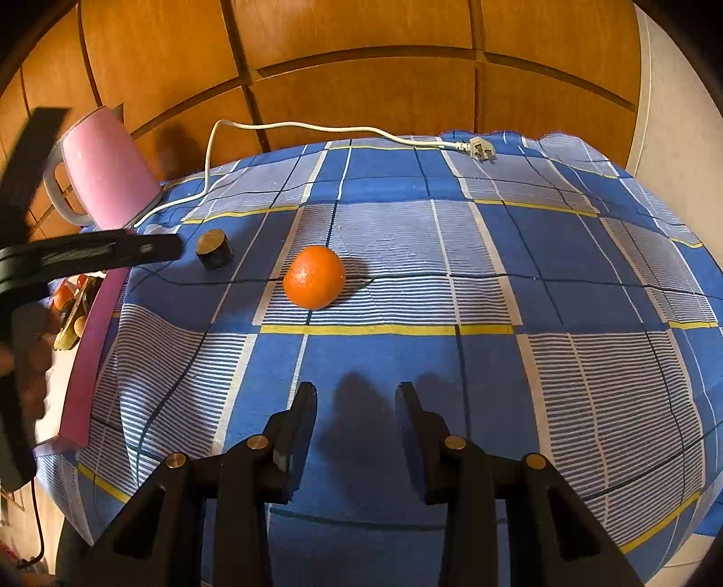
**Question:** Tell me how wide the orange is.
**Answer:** ~0.036 meters

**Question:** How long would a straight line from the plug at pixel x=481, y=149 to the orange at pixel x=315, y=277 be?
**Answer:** ~0.310 meters

